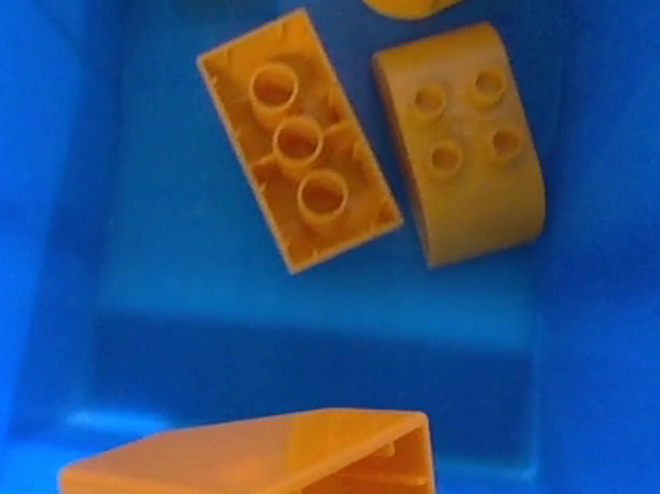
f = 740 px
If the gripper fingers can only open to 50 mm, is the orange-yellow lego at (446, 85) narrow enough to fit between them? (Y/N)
Y

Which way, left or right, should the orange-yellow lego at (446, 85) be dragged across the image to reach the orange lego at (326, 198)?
left

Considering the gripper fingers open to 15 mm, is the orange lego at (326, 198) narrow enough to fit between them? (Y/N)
N

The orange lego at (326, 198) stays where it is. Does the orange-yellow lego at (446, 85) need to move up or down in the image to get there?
down

